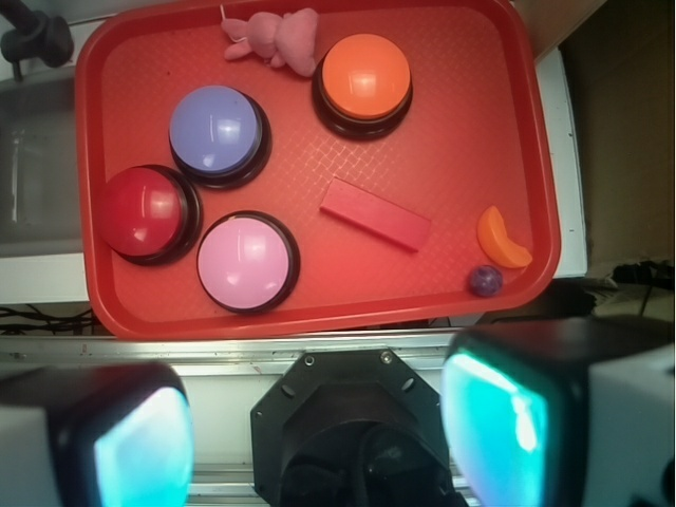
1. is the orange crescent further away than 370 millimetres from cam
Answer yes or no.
no
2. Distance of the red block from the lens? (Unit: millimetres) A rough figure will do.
289 millimetres
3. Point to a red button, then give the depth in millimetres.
(142, 212), 277 millimetres
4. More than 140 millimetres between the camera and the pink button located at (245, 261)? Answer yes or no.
yes
